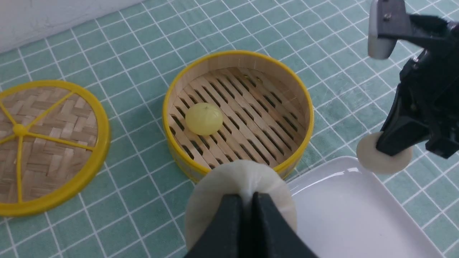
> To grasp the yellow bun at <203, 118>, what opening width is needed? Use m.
Around 0.057 m, I'd say.
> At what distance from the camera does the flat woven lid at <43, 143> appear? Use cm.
The camera is 47.6 cm from the flat woven lid at <43, 143>.
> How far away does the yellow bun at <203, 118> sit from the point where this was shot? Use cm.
Close to 47.4 cm.
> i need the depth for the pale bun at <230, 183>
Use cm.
11.9 cm.
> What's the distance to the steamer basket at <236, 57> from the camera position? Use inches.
21.2 in.
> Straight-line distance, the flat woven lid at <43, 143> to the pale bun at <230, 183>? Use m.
roughly 0.451 m
